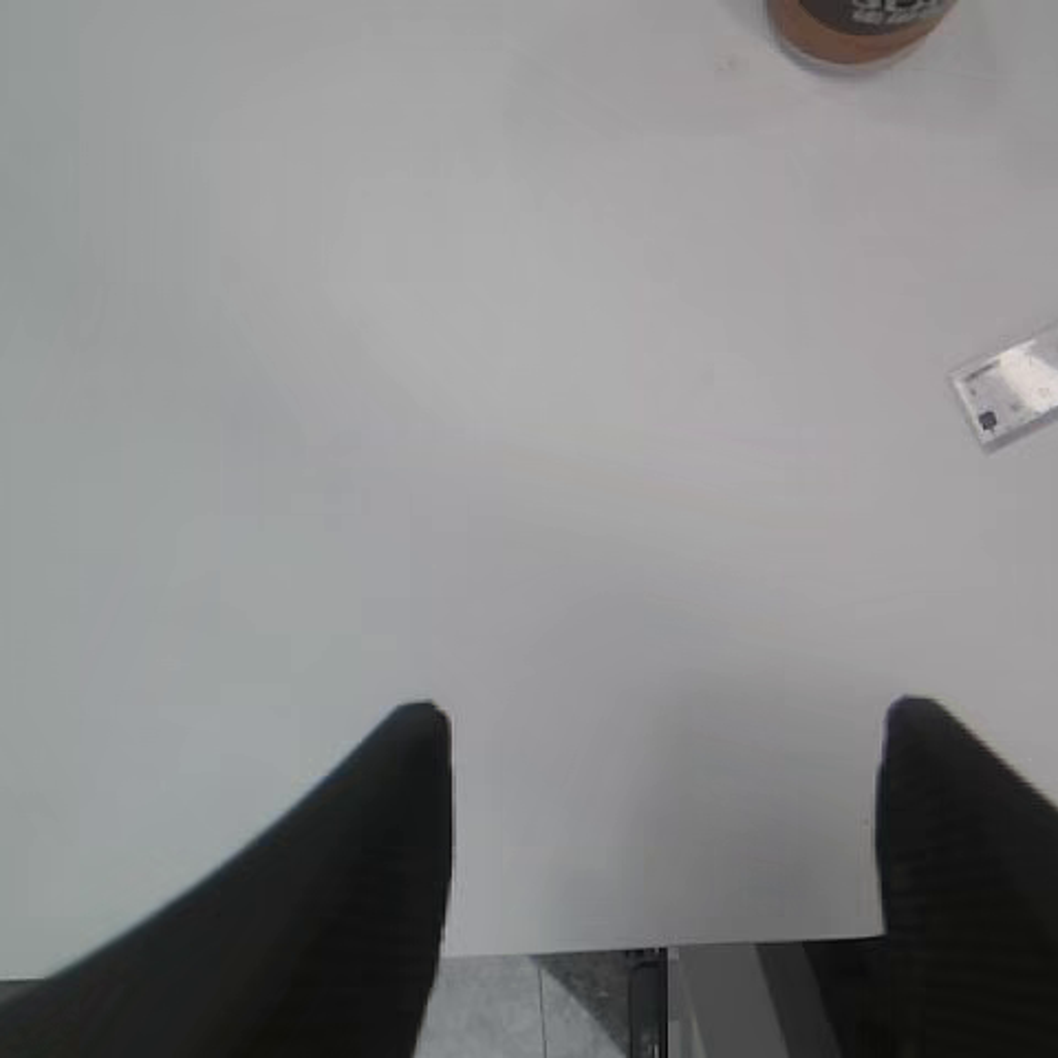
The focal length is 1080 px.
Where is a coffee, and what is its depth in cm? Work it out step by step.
Position in the image: (836, 31)
Opposite edges: (779, 31), (929, 31)
Size in pixels = 929 − 779 = 150 px
Physical size ≈ 4.5 cm
Depth = focal length × physical size / size in pixels = 1080 × 4.5 / 150 = 32.4 cm
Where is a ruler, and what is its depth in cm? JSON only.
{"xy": [1012, 391], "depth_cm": 35.5}
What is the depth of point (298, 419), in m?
0.35
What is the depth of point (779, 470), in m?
0.35
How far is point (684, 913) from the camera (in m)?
0.36
